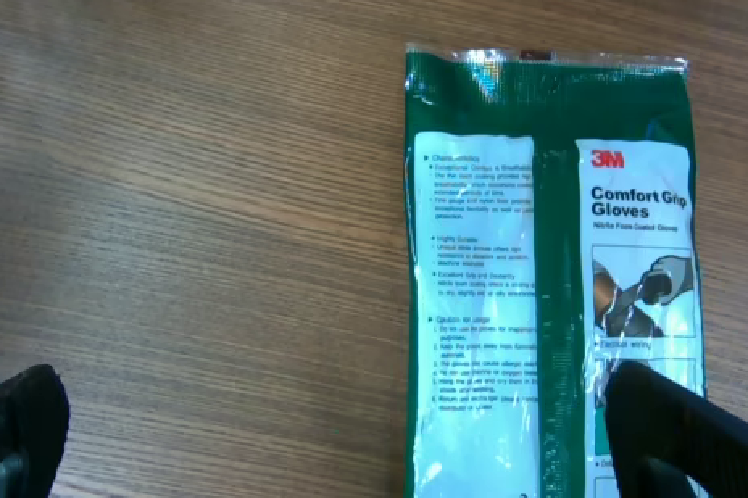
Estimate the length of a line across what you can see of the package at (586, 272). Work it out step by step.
True size ≈ 12.7 cm
Opposite edges: (411, 272), (697, 272)
Apparent size = 697 - 411 = 286 px
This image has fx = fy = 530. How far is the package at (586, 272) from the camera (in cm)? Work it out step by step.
Depth = focal length · true size / apparent size = 530 · 12.7 / 286 = 23.5 cm
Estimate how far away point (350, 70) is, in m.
0.244
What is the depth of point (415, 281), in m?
0.222
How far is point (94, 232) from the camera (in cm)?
22.9
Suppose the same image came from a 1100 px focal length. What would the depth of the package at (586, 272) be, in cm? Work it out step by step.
Depth = focal length · true size / apparent size = 1100 · 12.7 / 286 = 48.8 cm
